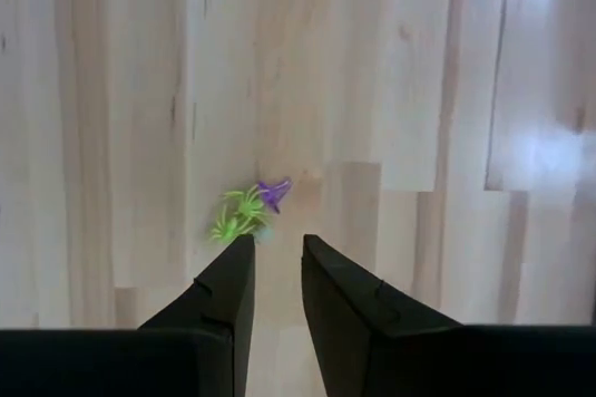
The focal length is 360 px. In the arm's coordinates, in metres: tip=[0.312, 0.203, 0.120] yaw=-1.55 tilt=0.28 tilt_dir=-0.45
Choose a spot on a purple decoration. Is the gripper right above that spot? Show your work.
Purple decoration: at (273, 192)
Where the gripper would land: (242, 202)
Gap right in the picture ≈ 0.021 m
Gap up in the picture ≈ 0.006 m
Picture right, in the arm's axes = (cos(yaw), sin(yaw)) = (cos(-1.55), sin(-1.55)) = (0.021, -1.000)
Picture up, in the arm's axes = (-sin(yaw), cos(yaw)) = (1.000, 0.021)
Move = gap right × picture right + gap up × picture up = 0.021 × (0.021, -1.000) + 0.006 × (1.000, 0.021) = (0.006, -0.021) m
New position = tip + move = (0.312, 0.203) + (0.006, -0.021) = (0.318, 0.182) m
Distance to move = √(0.006² + (-0.021)²) = 0.022 m
Lined up (within 0.02 m)? 0.022 ≥ 0.02, so no
